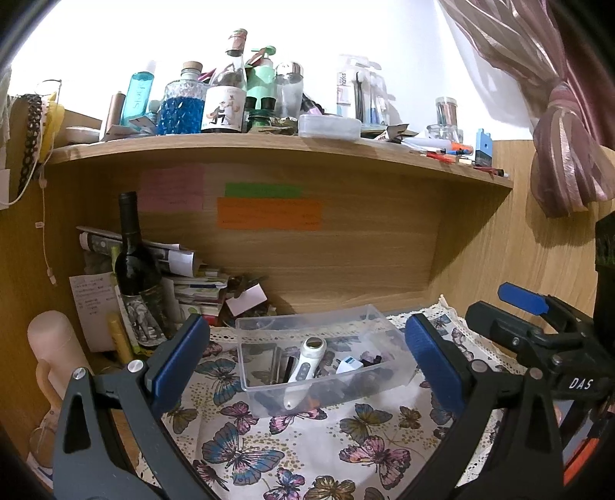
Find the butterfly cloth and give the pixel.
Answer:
(308, 454)

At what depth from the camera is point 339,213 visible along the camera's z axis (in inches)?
19.17

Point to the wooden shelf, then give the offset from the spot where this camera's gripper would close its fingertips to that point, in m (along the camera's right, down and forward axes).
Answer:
(269, 146), offset (-0.039, -0.138, 0.092)

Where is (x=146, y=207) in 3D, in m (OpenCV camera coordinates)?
(-0.329, -0.082, 0.394)

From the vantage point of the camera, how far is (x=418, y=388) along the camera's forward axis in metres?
0.31

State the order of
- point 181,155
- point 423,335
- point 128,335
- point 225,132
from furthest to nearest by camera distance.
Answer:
point 128,335 → point 181,155 → point 225,132 → point 423,335

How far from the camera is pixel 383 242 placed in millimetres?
527

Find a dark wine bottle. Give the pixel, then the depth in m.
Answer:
(135, 269), 0.254 m

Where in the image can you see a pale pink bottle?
(54, 346)

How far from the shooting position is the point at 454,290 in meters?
0.48

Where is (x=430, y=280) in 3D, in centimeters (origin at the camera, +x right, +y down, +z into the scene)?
(33.1, 8.6, 57.4)

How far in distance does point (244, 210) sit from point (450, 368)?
17.11 inches

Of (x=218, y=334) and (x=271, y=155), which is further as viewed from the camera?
(x=218, y=334)

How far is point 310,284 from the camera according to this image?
51.9cm

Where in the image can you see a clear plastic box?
(388, 327)

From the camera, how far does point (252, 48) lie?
0.31m

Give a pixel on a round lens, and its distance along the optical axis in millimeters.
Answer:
(314, 343), 380 millimeters

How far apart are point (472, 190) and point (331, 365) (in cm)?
46.5

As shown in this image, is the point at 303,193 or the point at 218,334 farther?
the point at 303,193

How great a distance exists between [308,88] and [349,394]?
0.56m

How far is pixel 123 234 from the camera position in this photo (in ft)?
0.81

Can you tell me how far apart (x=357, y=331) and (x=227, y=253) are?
314mm

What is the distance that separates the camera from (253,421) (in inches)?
9.74
